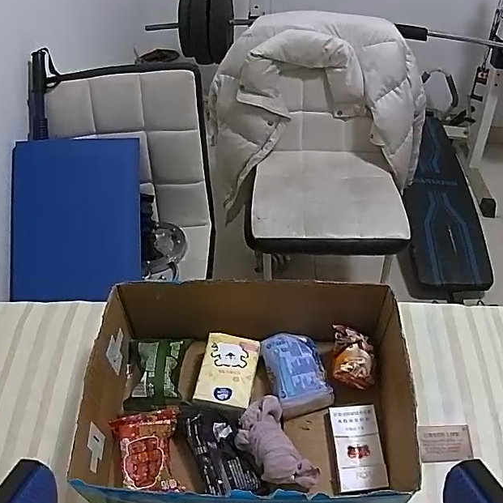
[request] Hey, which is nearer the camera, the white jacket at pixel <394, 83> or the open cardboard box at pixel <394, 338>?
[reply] The open cardboard box.
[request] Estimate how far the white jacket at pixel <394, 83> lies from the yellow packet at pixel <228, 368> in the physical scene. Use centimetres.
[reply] Approximately 106.4 centimetres.
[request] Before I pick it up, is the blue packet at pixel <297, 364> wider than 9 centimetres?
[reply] No.
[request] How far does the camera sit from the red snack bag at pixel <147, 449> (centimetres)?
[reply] Approximately 53.0 centimetres.
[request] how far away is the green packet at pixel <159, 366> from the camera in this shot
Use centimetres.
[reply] Approximately 57.4 centimetres.
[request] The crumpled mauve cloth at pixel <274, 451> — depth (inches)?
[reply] Approximately 20.4 inches.
